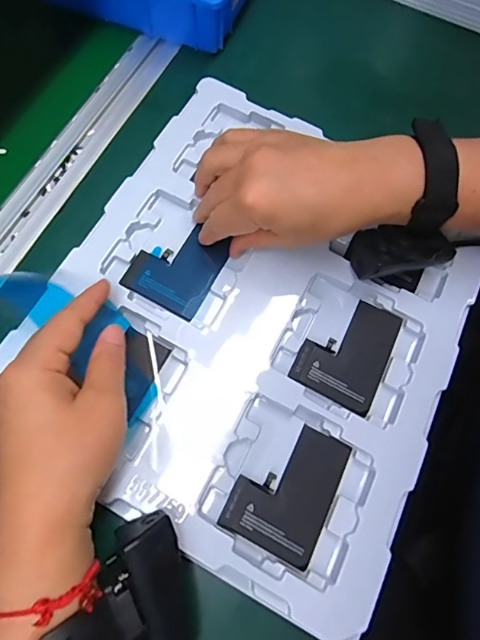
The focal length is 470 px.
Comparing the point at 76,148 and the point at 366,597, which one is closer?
the point at 366,597

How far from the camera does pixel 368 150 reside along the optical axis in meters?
0.28

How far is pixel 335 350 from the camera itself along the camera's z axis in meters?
0.34

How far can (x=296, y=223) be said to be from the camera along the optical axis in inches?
11.32

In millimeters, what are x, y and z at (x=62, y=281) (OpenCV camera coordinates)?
(-123, -29, 328)

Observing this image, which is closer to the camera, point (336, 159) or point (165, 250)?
point (336, 159)

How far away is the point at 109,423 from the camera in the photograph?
0.835 ft

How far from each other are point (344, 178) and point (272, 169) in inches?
1.78

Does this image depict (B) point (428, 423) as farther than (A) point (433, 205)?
Yes

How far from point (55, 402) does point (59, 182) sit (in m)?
0.21

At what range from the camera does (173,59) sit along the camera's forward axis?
40.7 centimetres

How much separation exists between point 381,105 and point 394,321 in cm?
40.1

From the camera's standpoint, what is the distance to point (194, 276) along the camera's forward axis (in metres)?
0.35

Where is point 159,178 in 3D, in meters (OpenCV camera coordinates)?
(-0.064, -0.114, 0.361)

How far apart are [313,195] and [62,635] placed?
0.811 ft

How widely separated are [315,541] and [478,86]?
1.697 ft

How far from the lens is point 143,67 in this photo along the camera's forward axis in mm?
413

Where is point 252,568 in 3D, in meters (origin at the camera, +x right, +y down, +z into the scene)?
(0.008, 0.142, 0.303)

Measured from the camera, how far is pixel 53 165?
38.3 cm

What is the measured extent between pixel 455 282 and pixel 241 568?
0.24 metres

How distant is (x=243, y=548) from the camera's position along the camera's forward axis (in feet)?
1.03

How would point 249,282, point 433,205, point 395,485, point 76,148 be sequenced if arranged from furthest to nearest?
1. point 76,148
2. point 249,282
3. point 395,485
4. point 433,205

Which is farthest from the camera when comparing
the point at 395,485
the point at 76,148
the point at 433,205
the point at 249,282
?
the point at 76,148
